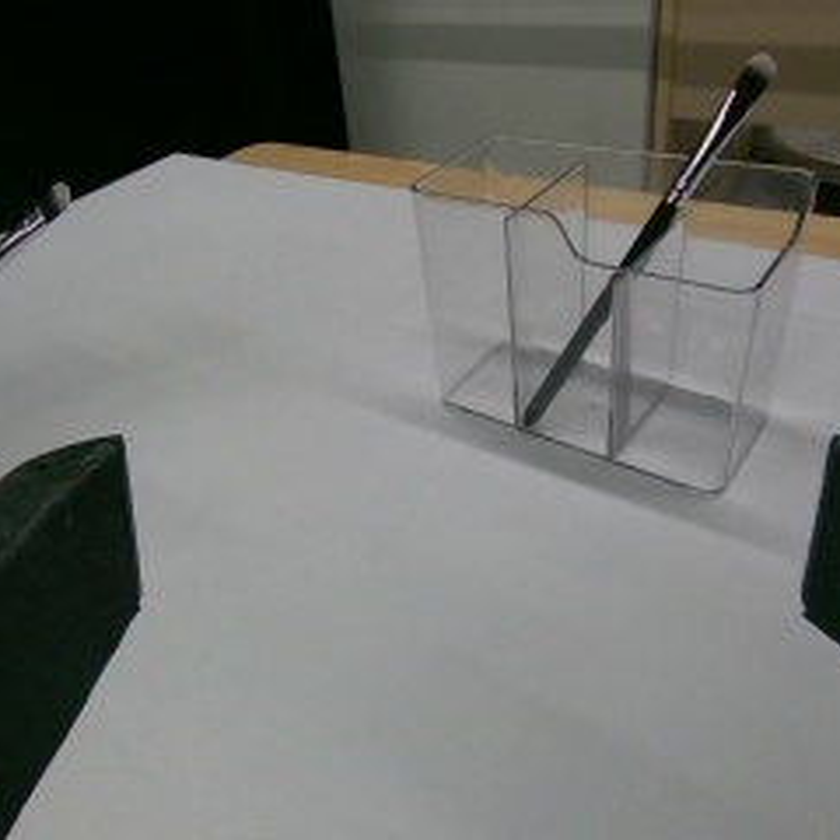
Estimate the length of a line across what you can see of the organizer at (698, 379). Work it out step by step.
Actual size ≈ 11.5 cm
Opposite edges: (583, 450), (618, 151)
Size in pixels = √((618 - 583)² + (450 - 151)²) = 301 px
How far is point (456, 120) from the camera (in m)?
1.699
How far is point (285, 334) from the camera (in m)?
0.411
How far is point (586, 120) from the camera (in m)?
1.526
